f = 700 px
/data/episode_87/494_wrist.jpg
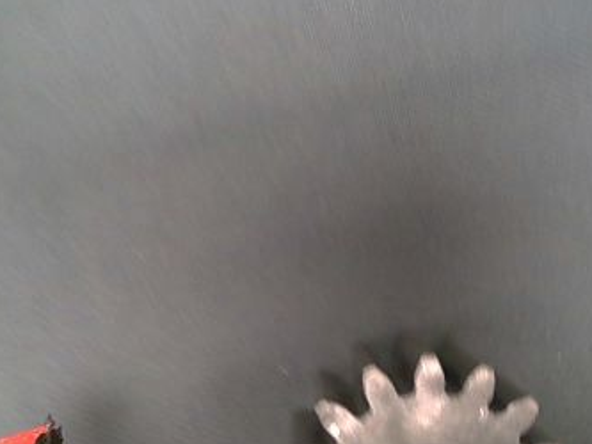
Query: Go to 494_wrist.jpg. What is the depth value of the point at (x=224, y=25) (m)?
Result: approximately 0.125 metres
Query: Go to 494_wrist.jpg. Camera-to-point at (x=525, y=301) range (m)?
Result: approximately 0.124 metres
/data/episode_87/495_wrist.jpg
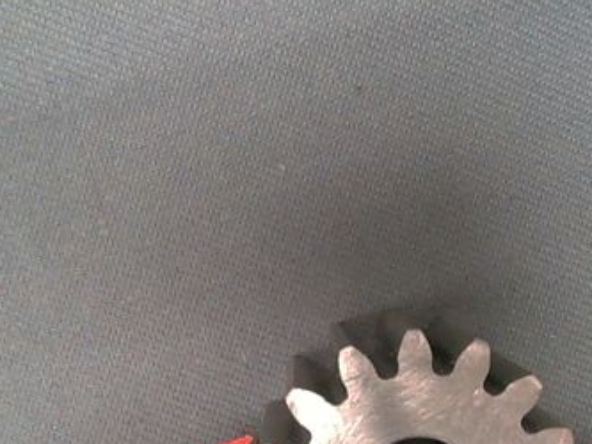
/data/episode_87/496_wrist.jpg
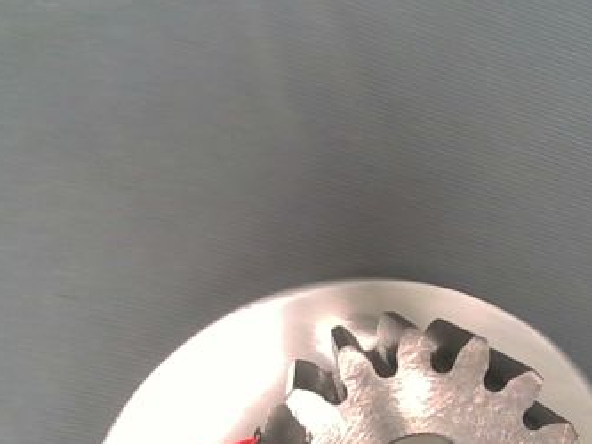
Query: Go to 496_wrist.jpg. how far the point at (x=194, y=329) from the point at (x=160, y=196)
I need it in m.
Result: approximately 0.032 metres
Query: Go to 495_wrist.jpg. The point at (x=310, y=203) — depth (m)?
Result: approximately 0.110 metres
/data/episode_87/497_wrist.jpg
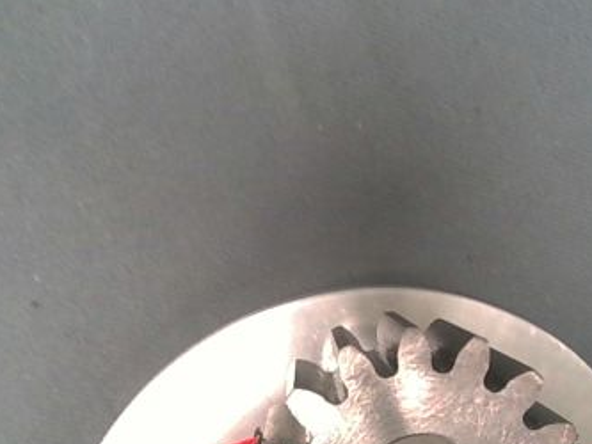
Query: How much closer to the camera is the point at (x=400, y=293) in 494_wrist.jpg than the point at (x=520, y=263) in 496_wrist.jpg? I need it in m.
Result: 0.050 metres
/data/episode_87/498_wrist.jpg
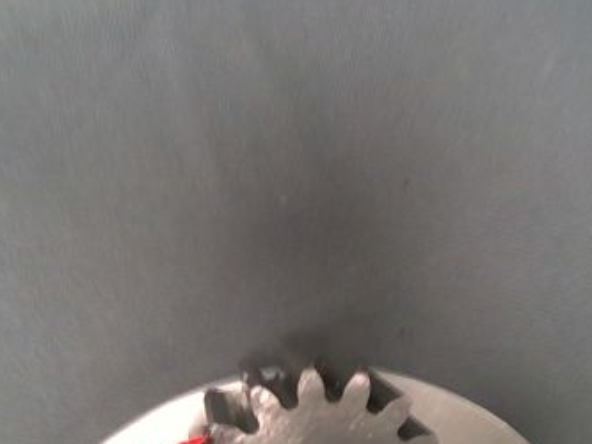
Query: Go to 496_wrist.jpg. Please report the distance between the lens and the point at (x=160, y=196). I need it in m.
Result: approximately 0.166 metres
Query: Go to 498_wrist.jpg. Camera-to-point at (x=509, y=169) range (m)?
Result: approximately 0.153 metres
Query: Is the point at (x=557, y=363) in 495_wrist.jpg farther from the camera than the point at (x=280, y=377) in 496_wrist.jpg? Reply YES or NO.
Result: NO
